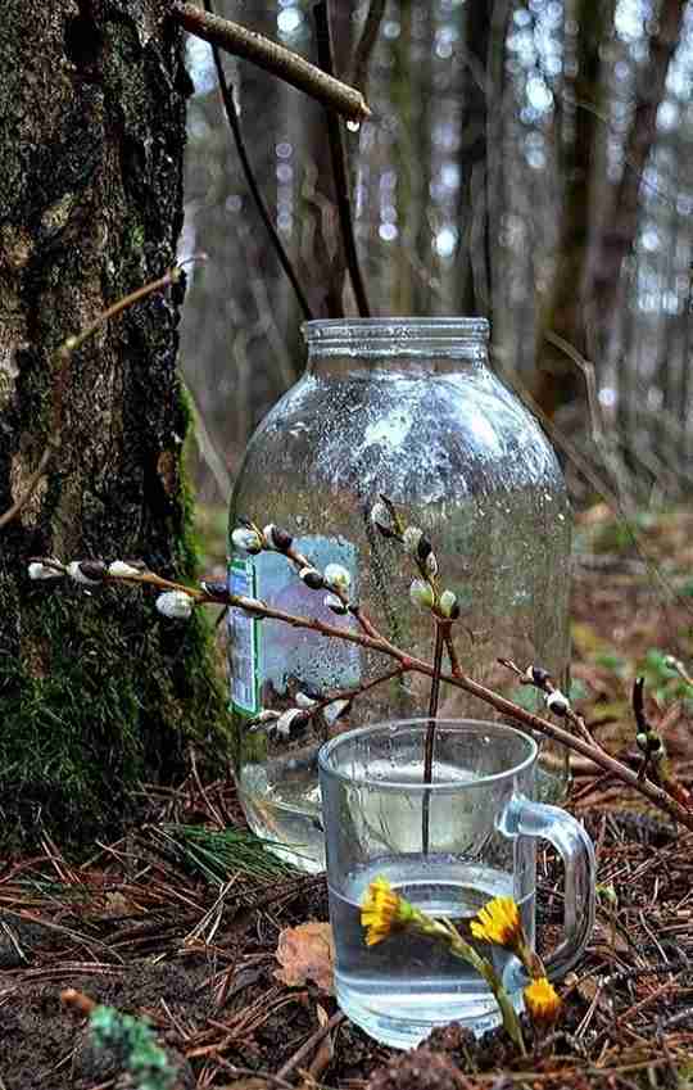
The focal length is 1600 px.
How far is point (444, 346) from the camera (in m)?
0.732
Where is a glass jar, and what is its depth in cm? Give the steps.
Pixel: (440, 488)
Opposite edges: (302, 865), (460, 319)
Span in pixels = √((460 - 302)² + (865 - 319)²) = 568 px
Real span ≈ 26.2 cm
Distance from the camera = focal length × real span / span in pixels = 1600 × 26.2 / 568 = 73.8 cm
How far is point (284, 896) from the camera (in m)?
0.646
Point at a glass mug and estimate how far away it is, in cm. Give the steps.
Pixel: (442, 873)
Opposite edges: (426, 1035), (447, 722)
Span in pixels = √((447 - 426)² + (1035 - 722)²) = 314 px
Real span ≈ 11.0 cm
Distance from the camera = focal length × real span / span in pixels = 1600 × 11.0 / 314 = 56.1 cm
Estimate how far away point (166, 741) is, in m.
0.751
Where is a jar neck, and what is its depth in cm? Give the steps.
Pixel: (397, 344)
Opposite edges: (308, 346), (487, 344)
Span in pixels = √((487 - 308)² + (346 - 344)²) = 179 px
Real span ≈ 8.1 cm
Distance from the camera = focal length × real span / span in pixels = 1600 × 8.1 / 179 = 72.4 cm
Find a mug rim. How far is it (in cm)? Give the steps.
Pixel: (424, 724)
Opposite edges: (318, 760), (537, 750)
Span in pixels = √((537 - 318)² + (760 - 750)²) = 219 px
Real span ≈ 7.9 cm
Distance from the camera = focal length × real span / span in pixels = 1600 × 7.9 / 219 = 57.7 cm
